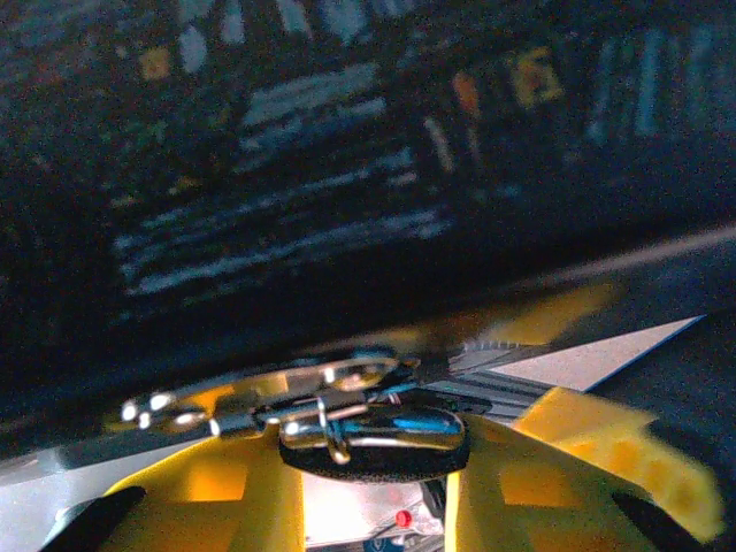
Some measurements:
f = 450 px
Question: When you look at this photo, can you tell me which of the two, point (589,403) or point (398,469), is positioned farther away from the camera that took it?
[A] point (398,469)
[B] point (589,403)
Answer: [B]

Question: Which one is more distant from the lens: point (710,328) or point (239,71)?
[A] point (239,71)
[B] point (710,328)
Answer: [B]

Question: Give the depth of point (183,519) relative to the camera.
[A] 26.9 cm
[B] 58.7 cm
[C] 12.3 cm
[D] 5.7 cm
Answer: [D]

Question: How far from the camera would you say point (607,354) is?
[A] 19.8 cm
[B] 35.5 cm
[C] 113.9 cm
[D] 63.6 cm
Answer: [D]

Question: Now find how far point (710,328) is from point (607,354).
[A] 21.7 cm
[B] 15.1 cm
Answer: [B]

Question: Depth reading at point (733,438)?
[A] 33.4 cm
[B] 58.3 cm
Answer: [B]

